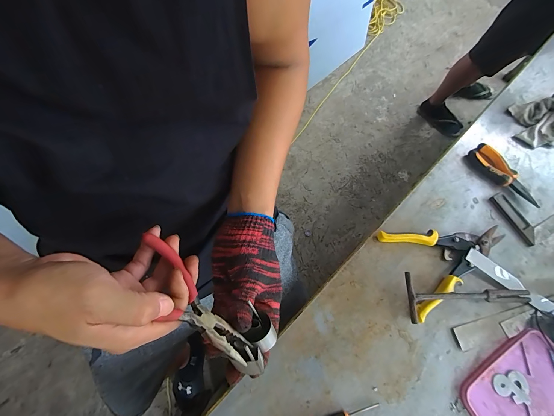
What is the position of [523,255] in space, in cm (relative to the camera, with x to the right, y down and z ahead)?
(46.7, 8.9, 51.2)

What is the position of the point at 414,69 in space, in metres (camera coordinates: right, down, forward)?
(0.870, -0.875, 1.715)

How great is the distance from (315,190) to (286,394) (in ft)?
3.435

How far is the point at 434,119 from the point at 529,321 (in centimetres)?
143.3

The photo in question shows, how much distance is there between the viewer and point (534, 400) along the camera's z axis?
0.422 m

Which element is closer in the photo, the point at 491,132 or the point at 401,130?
the point at 491,132

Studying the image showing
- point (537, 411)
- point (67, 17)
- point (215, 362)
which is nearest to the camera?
point (67, 17)

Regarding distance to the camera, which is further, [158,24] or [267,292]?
[267,292]

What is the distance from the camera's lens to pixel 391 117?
157.6cm

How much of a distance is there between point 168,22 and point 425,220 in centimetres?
51.9

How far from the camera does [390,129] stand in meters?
1.532

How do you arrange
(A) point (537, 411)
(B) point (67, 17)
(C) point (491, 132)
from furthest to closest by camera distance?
(C) point (491, 132) → (A) point (537, 411) → (B) point (67, 17)

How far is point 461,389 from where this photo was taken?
0.427 meters

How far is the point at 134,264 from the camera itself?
269mm

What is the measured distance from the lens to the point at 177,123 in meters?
0.250

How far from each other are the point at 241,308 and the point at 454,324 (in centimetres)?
39.6

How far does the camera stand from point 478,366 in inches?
17.29

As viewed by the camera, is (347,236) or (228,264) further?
(347,236)

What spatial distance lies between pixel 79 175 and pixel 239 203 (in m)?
0.164

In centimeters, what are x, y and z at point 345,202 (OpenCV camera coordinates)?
(34.3, -2.5, 135.5)

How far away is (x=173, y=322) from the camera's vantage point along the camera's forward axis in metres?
0.238

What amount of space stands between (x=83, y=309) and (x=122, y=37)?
0.180 metres

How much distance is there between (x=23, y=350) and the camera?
1073 millimetres
